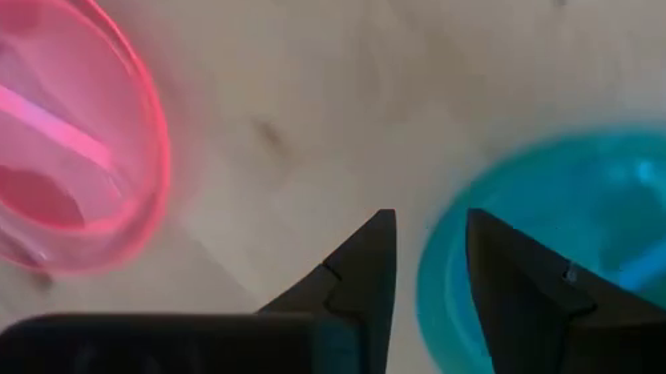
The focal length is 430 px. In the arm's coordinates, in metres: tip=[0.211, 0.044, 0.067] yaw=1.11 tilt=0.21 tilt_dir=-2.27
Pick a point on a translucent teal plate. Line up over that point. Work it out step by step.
Translucent teal plate: at (644, 202)
Going straight down, the gripper lands at: (449, 141)
Offset right in the picture ≈ 0.081 m
Offset up in the picture ≈ -0.022 m
Picture right, in the arm's axes = (cos(yaw), sin(yaw)) = (cos(1.11), sin(1.11)) = (0.445, 0.896)
Picture up, in the arm's axes = (-sin(yaw), cos(yaw)) = (-0.896, 0.445)
Move = offset right × picture right + offset up × picture up = 0.081 × (0.445, 0.896) + (-0.022) × (-0.896, 0.445) = (0.056, 0.063) m
New position = tip + move = (0.211, 0.044) + (0.056, 0.063) = (0.267, 0.107) m
Distance to move = √(0.056² + 0.063²) = 0.084 m
Already lined up (within 0.02 m)? 0.084 ≥ 0.02, so no
